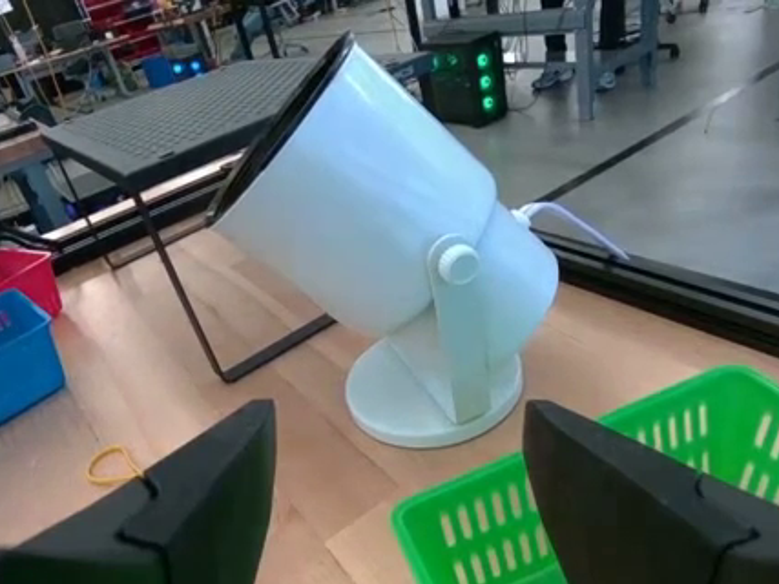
If this photo were rotated 90 degrees counterclockwise, would the green basket at (x=728, y=422) end up nearer the bottom or top?
=> top
With the camera turning leftward, would whatever is at the centre of the current view leave the shot earlier or later than the green basket at (x=728, y=422)?
=> later
